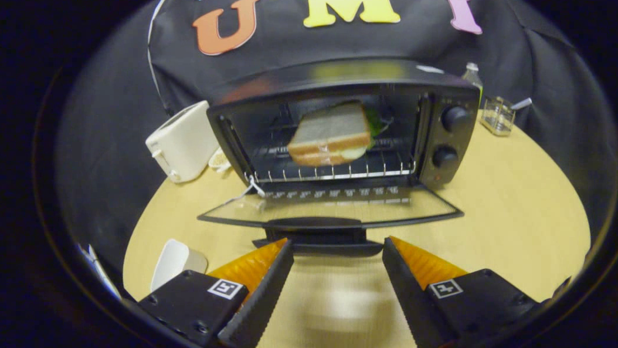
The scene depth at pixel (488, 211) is 18 centimeters.
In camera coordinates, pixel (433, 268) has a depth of 8 centimeters.
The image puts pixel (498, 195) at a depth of 19 centimeters.
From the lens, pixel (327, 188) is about 30 centimeters away.
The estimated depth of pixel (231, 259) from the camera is 24 centimeters.
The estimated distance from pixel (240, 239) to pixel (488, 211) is 39 centimeters.
